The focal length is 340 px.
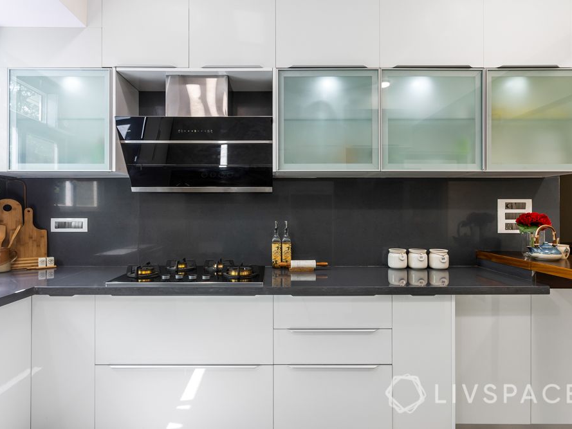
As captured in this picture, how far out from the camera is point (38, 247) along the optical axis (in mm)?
2120

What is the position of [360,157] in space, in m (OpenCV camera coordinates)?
(0.42, -0.32, 1.90)

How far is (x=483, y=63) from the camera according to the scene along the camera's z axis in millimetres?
1892

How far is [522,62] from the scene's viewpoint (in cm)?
189

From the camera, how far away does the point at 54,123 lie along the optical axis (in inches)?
72.8

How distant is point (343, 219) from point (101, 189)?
1.62 m

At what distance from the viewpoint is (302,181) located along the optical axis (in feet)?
7.31

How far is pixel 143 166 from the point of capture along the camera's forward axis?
1.98 meters

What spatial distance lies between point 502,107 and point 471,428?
1749mm

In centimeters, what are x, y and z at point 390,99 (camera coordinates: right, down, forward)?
(59, -65, 190)

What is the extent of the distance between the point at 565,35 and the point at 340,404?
230 cm

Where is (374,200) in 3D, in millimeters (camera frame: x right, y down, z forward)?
(588, -94, 2242)

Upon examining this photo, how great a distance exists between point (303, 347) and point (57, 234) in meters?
1.77

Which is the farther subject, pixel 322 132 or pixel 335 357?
pixel 322 132

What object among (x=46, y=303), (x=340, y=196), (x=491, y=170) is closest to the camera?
(x=46, y=303)

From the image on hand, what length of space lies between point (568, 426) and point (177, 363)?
2.11 metres

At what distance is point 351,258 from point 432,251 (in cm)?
50

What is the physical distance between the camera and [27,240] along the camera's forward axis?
2.10 metres

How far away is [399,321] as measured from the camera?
1.60m

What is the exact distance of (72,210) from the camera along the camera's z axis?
2187 mm

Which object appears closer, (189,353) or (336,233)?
(189,353)

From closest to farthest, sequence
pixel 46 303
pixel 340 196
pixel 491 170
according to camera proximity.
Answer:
pixel 46 303, pixel 491 170, pixel 340 196

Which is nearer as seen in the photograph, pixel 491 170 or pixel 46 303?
pixel 46 303
